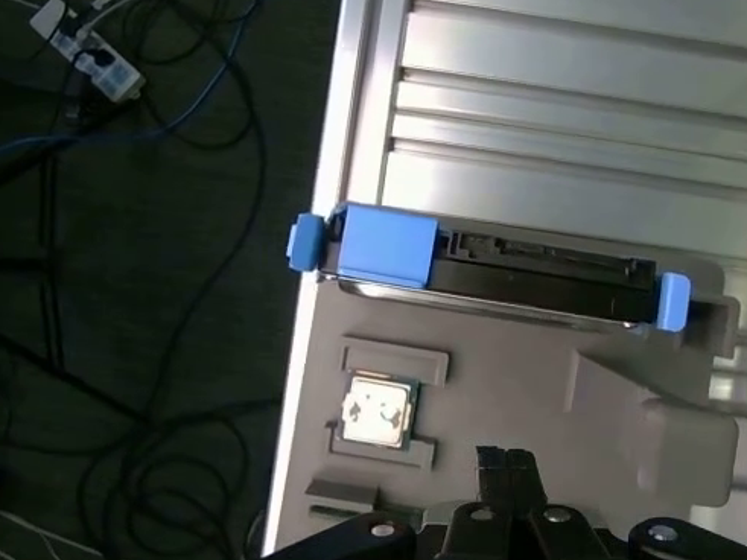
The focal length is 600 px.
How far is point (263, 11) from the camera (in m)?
1.13
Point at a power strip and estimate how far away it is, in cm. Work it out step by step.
Location: (90, 52)
Edges: (41, 8), (136, 97)
Size in the image = √((136 - 41)² + (97 - 8)²) = 130 px
True size ≈ 23.5 cm
Distance = focal length · true size / size in the image = 600 · 23.5 / 130 = 108.5 cm
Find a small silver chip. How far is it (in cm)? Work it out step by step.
Location: (378, 405)
Edges: (342, 404), (411, 416)
Size in the image = √((411 - 342)² + (416 - 404)²) = 70 px
True size ≈ 3.5 cm
Distance = focal length · true size / size in the image = 600 · 3.5 / 70 = 30.0 cm
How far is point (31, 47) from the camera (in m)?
1.12
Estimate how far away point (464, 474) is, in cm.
31.8
